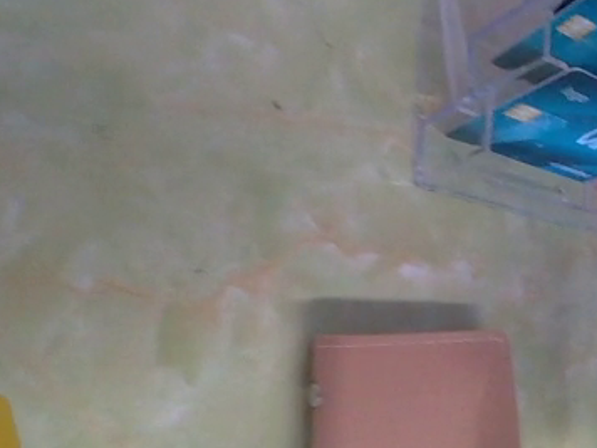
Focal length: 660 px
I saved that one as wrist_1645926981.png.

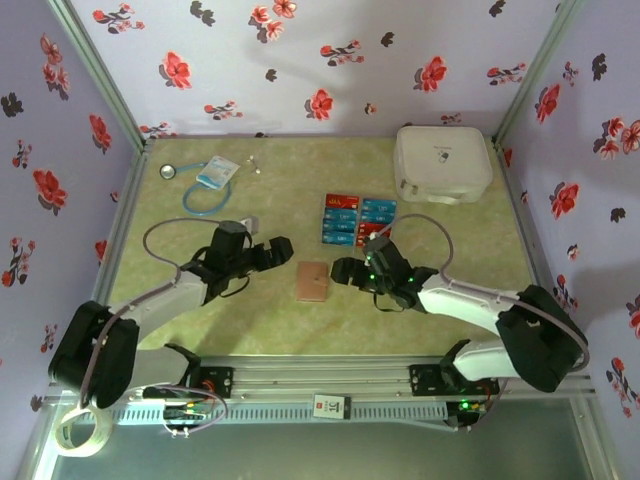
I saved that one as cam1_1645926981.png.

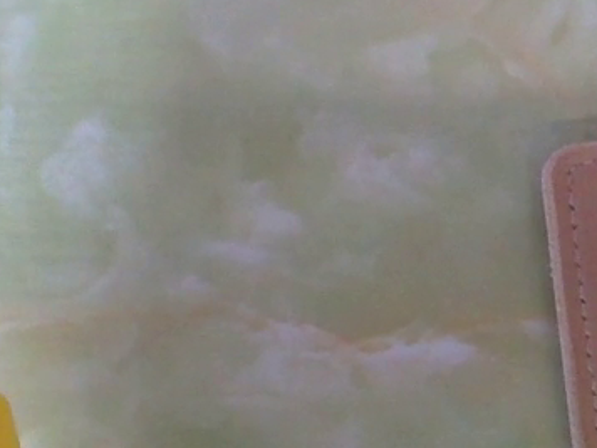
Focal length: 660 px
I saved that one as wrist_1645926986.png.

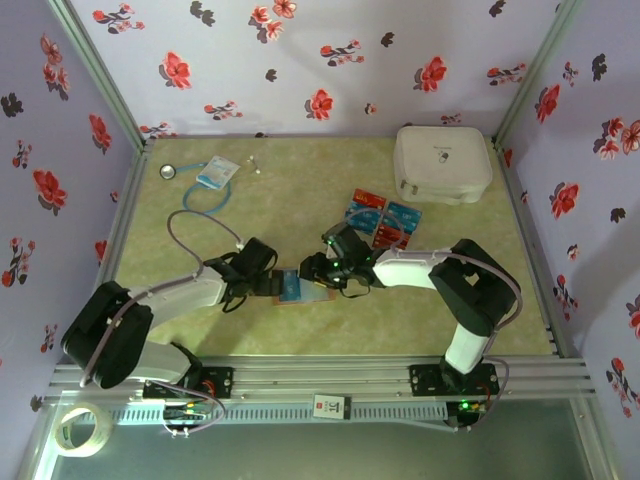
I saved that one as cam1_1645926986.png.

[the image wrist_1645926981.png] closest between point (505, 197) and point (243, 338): Point (243, 338)
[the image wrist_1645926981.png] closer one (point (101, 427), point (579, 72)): Point (101, 427)
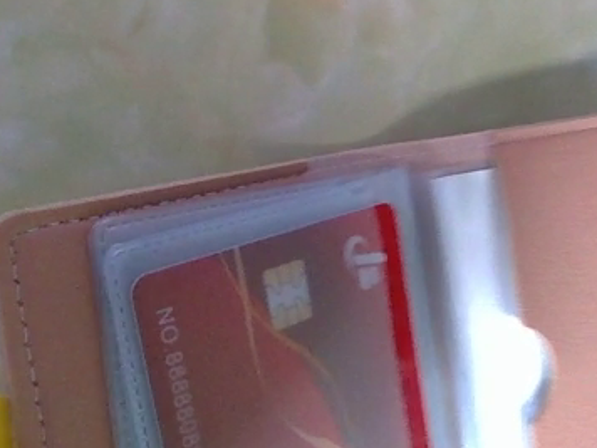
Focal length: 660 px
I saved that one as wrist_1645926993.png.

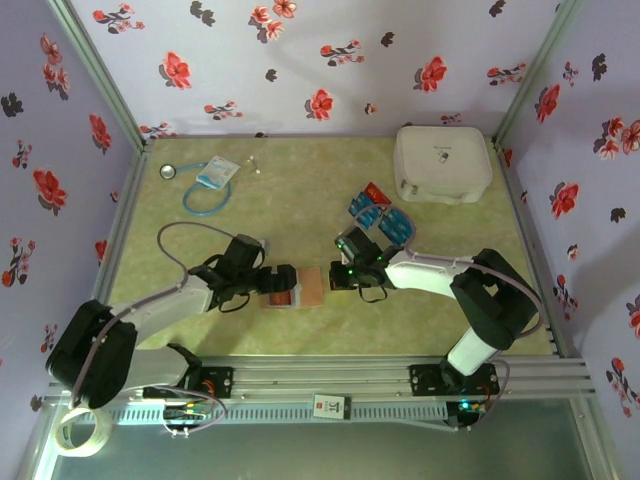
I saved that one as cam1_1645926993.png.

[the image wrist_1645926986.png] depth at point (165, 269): 11 cm
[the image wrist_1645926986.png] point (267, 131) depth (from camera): 11 cm
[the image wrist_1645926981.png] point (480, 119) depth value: 22 cm
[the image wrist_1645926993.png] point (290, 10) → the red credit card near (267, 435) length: 8 cm
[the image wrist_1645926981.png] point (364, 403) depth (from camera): 18 cm
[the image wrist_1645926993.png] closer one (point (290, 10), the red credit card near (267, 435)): The red credit card near (267, 435)
